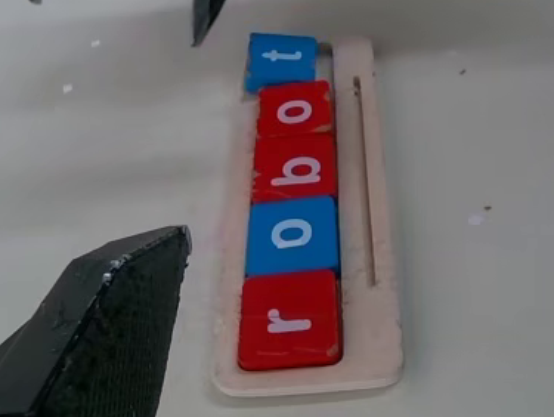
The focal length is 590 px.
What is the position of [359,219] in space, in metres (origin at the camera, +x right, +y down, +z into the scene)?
(0.029, 0.004, 0.202)

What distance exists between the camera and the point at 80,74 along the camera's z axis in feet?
0.951

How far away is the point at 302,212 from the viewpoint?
0.664 feet

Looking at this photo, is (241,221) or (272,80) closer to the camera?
(241,221)

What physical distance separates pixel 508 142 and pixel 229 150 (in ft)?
0.364

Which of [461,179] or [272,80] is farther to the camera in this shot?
[272,80]

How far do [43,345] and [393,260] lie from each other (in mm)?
140

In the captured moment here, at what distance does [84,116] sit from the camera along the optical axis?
0.884 ft

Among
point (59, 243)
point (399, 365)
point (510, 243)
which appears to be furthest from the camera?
point (59, 243)

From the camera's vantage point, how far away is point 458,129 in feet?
0.746

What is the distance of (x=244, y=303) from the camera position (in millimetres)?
184

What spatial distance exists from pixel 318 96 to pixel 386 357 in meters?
0.112

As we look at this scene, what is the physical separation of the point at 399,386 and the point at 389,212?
0.212 ft

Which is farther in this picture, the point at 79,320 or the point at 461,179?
the point at 461,179

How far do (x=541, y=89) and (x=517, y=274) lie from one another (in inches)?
3.65

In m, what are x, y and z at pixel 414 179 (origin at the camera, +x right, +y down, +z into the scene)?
(0.052, -0.011, 0.216)

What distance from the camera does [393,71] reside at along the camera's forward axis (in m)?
0.256

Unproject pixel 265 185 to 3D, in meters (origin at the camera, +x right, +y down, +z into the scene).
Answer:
(-0.004, -0.008, 0.212)

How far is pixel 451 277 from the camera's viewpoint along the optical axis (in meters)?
0.188

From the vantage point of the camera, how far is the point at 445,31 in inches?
10.48

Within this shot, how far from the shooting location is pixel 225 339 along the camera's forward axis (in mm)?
185

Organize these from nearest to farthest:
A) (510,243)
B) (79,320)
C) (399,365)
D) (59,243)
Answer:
(79,320) < (399,365) < (510,243) < (59,243)

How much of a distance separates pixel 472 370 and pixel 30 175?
19.0 cm
